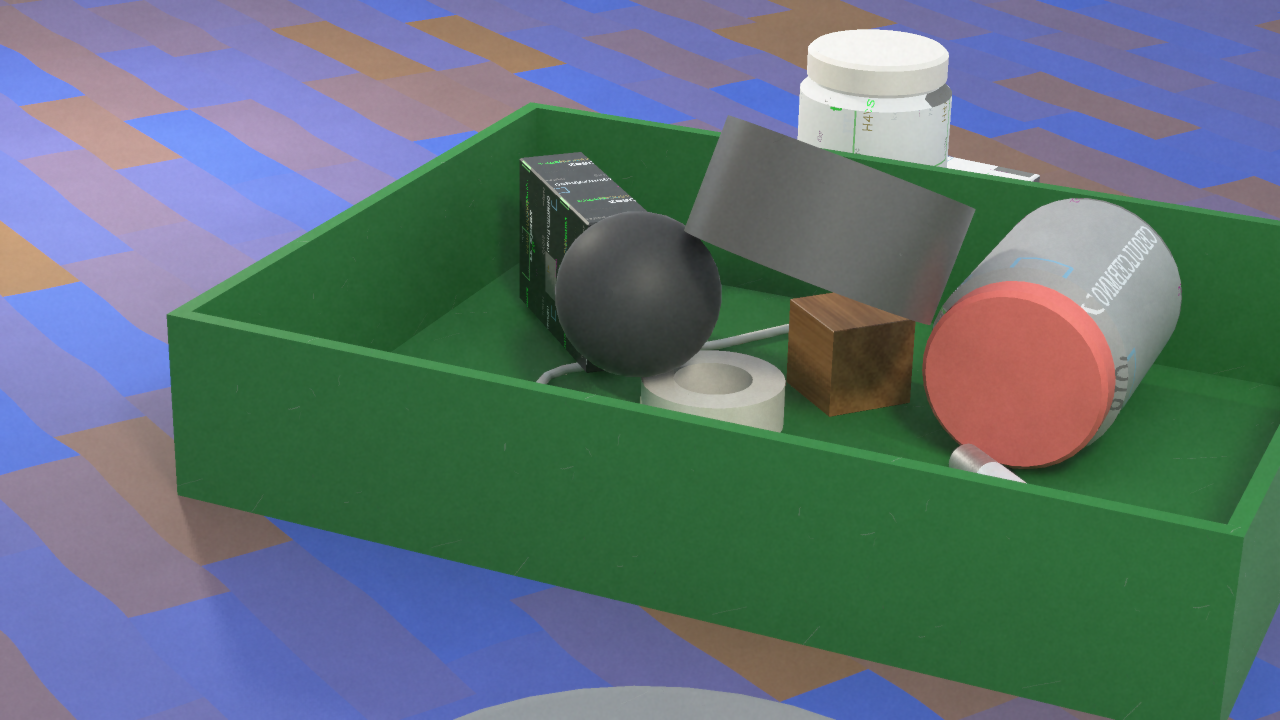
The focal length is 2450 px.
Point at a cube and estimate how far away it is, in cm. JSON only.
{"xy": [848, 354], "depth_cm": 100.3}
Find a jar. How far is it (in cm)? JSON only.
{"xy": [1052, 333], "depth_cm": 93.3}
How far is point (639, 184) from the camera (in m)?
1.146
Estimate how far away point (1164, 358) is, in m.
1.067
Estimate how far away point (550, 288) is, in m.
1.068
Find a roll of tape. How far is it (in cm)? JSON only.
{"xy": [829, 220], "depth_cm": 90.5}
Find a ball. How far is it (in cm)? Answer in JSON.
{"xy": [638, 294], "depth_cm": 94.8}
